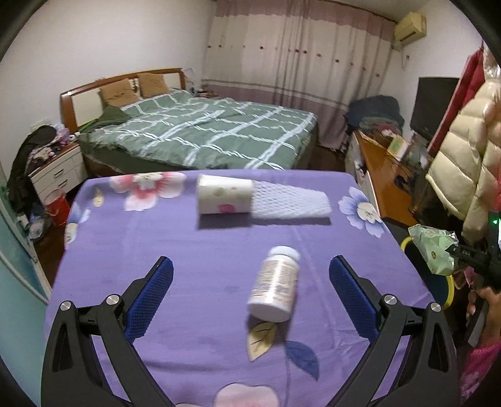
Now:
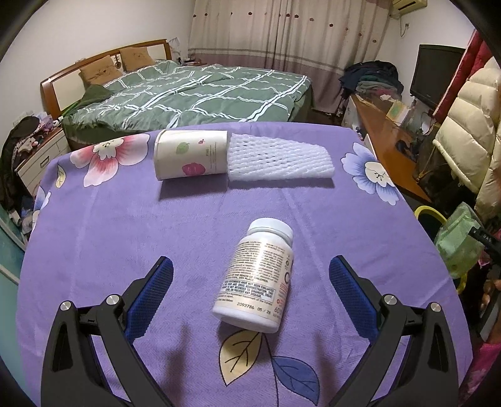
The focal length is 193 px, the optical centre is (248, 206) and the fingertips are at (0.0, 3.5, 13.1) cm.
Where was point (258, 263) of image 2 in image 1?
[277, 273]
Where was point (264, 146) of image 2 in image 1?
[278, 192]
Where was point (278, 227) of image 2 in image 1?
[290, 252]
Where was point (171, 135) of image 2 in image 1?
[209, 180]
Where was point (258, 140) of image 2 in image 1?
[273, 186]
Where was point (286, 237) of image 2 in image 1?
[295, 258]
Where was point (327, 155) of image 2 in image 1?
[326, 200]
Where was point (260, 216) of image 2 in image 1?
[276, 245]
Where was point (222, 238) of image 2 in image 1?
[248, 259]
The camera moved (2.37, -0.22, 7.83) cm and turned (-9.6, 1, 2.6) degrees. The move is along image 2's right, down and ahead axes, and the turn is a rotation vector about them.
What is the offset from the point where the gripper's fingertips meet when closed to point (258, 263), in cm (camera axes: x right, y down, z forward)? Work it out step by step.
In image 1: (277, 273)
Lens distortion: too large to triangulate
Depth by eye ≈ 12.3 cm
Right of the camera ≈ 0.6 cm
Down from the camera ≈ 3.8 cm
From the fingertips = (right, down, depth) - fingertips = (0.6, 3.8, 12.3) - (0.0, 3.5, 13.1) = (0.6, 0.3, -0.8) cm
If I closed now, would that point be between the fingertips? yes
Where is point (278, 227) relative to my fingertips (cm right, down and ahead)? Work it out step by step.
In image 1: (290, 252)
Lens distortion: too large to triangulate
Depth by eye ≈ 14.9 cm
Right of the camera = (x - centre x) * depth / focal length = (278 - 248) * 14.9 / 193 = 2.3 cm
Down from the camera = (y - centre y) * depth / focal length = (227 - 206) * 14.9 / 193 = 1.6 cm
From the fingertips = (right, down, depth) - fingertips = (2.3, 1.6, 14.9) - (0.0, 3.5, 13.1) = (2.3, -1.9, 1.8) cm
If I closed now, would that point be between the fingertips? no
